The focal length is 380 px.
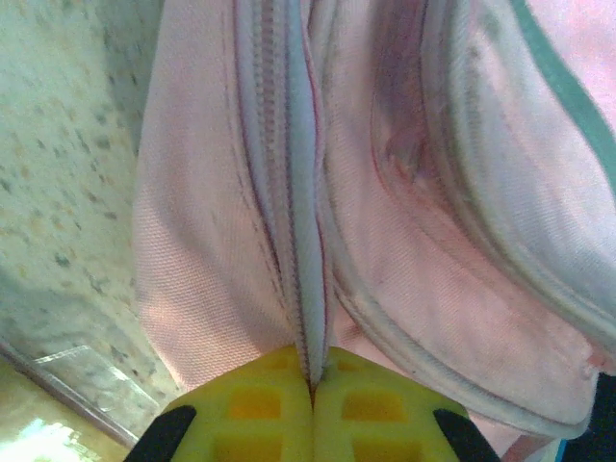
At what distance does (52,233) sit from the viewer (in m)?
0.10

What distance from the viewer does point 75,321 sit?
0.357 feet

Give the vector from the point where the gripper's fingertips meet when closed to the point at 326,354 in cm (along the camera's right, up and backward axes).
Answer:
(0.3, 0.7, 1.0)

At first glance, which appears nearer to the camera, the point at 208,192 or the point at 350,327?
the point at 208,192

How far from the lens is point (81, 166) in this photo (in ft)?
0.34

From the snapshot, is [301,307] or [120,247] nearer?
[301,307]

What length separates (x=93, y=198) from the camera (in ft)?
0.35

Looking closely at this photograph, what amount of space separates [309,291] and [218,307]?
0.095 ft

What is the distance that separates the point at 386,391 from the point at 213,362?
5.2 cm

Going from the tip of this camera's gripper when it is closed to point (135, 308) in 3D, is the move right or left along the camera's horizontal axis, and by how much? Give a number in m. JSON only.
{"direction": "left", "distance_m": 0.056}

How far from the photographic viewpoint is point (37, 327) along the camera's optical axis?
0.339 feet

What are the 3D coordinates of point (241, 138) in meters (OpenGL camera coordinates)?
(-0.016, 0.022, -0.088)

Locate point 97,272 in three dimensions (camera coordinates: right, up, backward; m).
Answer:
(-0.063, -0.013, -0.111)

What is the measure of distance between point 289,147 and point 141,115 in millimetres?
57

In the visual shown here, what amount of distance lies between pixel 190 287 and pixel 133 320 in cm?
3.5

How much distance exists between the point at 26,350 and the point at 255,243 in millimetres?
72

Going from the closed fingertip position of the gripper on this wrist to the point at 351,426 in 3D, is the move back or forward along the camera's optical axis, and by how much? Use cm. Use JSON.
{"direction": "back", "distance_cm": 3.4}

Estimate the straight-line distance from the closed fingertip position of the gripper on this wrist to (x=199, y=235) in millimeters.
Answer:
44

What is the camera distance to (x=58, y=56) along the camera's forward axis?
9.8 centimetres

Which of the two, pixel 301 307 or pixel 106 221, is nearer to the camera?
pixel 301 307

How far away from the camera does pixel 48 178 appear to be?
0.330 ft

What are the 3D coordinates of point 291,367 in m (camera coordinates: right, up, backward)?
(-0.004, -0.029, -0.079)

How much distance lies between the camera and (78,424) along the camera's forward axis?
11.2 cm

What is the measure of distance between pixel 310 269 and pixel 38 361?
0.08 meters

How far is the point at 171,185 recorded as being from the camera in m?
0.10
